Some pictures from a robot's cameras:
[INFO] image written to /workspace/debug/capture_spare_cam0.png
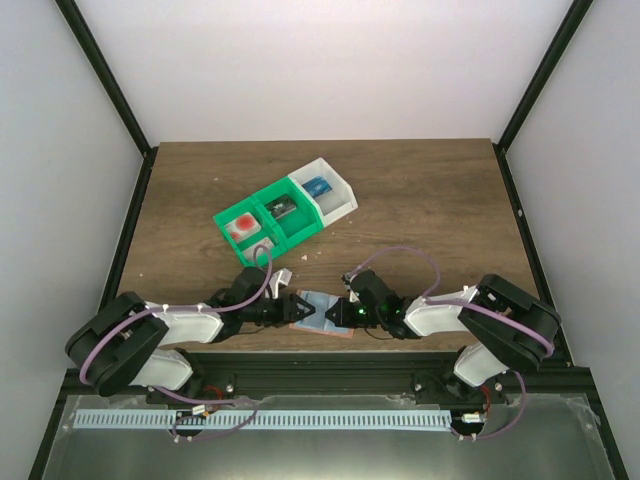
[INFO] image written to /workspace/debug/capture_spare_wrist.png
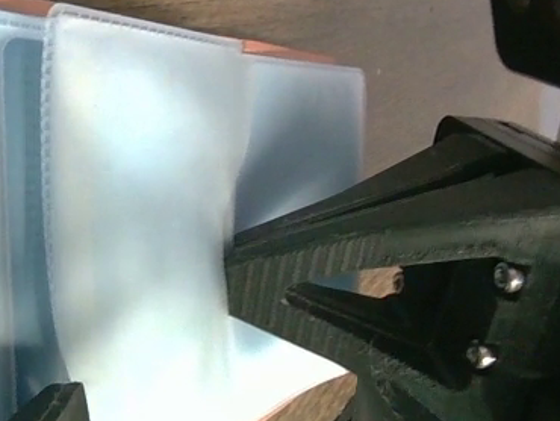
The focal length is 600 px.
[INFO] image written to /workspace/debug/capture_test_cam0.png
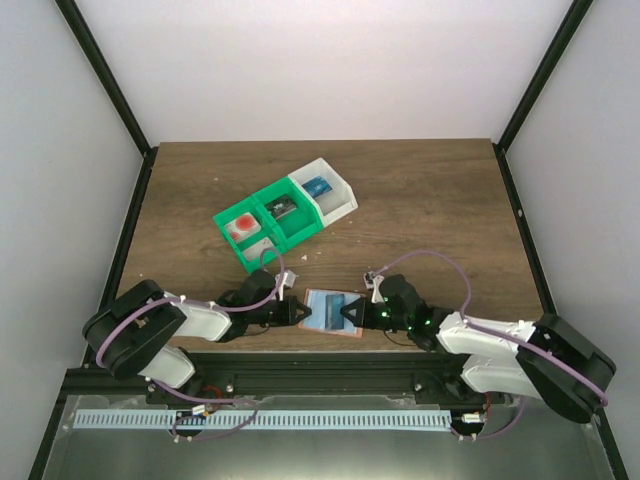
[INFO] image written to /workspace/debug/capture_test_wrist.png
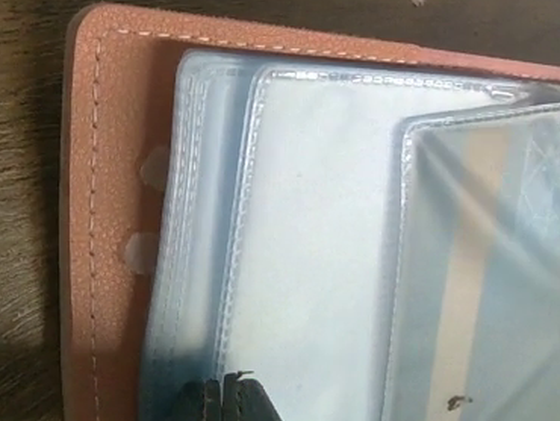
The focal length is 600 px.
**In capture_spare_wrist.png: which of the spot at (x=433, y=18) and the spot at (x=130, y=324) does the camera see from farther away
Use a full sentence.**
Of the spot at (x=433, y=18) and the spot at (x=130, y=324), the one with the larger depth is the spot at (x=433, y=18).

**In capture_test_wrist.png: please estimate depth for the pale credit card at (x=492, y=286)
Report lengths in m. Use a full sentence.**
The z-distance from the camera to the pale credit card at (x=492, y=286) is 0.122 m.

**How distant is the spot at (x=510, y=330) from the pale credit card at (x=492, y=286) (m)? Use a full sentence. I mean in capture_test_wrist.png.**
The straight-line distance between the pale credit card at (x=492, y=286) and the spot at (x=510, y=330) is 0.012 m.

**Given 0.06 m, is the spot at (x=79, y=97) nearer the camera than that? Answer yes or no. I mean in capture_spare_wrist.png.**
no

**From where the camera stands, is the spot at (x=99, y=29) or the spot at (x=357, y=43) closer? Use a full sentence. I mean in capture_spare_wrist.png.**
Of the spot at (x=99, y=29) and the spot at (x=357, y=43), the lower depth value goes to the spot at (x=99, y=29).

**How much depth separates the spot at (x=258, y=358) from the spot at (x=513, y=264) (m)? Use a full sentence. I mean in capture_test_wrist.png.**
Depth-wise, the spot at (x=513, y=264) exceeds the spot at (x=258, y=358) by 0.023 m.

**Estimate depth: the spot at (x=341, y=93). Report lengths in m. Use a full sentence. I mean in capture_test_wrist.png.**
The z-distance from the camera to the spot at (x=341, y=93) is 0.097 m.

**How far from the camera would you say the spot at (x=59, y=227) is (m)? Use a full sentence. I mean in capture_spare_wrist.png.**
The picture puts the spot at (x=59, y=227) at a depth of 0.094 m.

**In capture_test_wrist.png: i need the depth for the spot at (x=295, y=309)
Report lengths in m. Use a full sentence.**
Measured from the camera, the spot at (x=295, y=309) is 0.102 m away.

